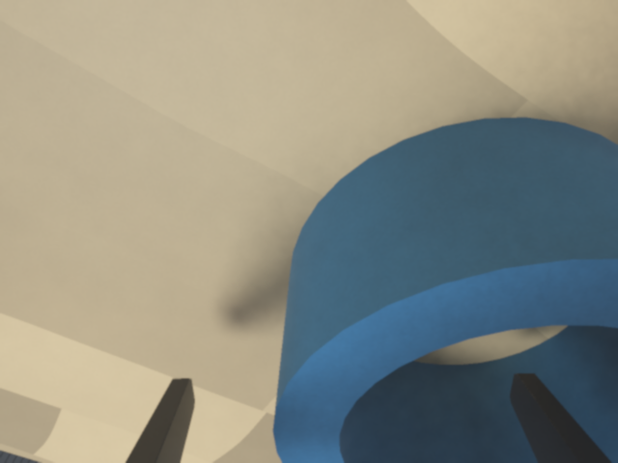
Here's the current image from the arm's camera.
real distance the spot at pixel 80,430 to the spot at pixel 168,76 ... 0.165 meters
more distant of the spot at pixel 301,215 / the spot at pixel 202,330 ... The spot at pixel 202,330
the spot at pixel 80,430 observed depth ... 0.196 meters
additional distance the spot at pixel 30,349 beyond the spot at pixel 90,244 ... 0.031 meters
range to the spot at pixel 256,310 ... 0.145 meters
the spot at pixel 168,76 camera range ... 0.101 meters
